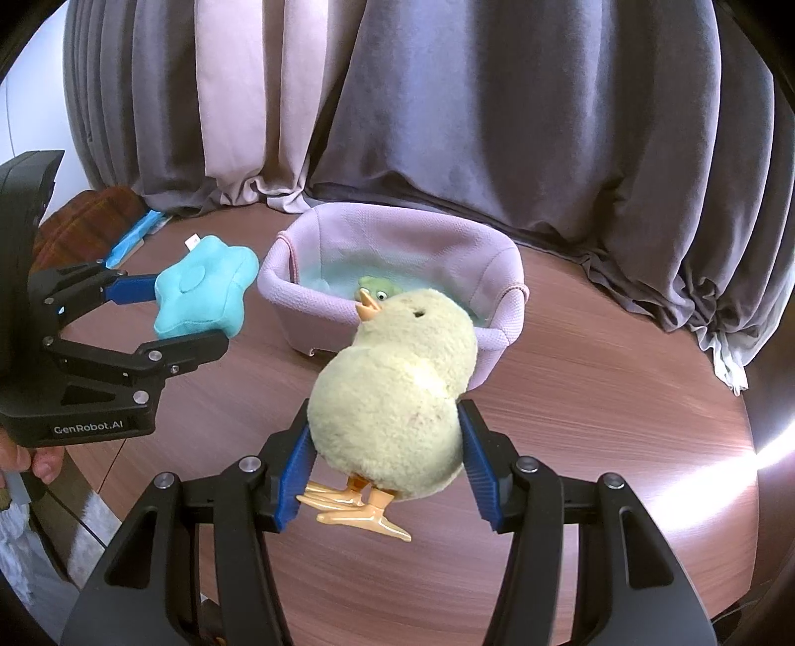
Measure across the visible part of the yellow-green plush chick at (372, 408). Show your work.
Real size ≈ 4.7 cm
Endpoints: (309, 400), (458, 420)
Size in the image = √((458 − 309)² + (420 − 400)²) = 150 px
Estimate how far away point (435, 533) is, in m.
0.206
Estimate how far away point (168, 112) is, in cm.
38.3
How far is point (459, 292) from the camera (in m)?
0.326
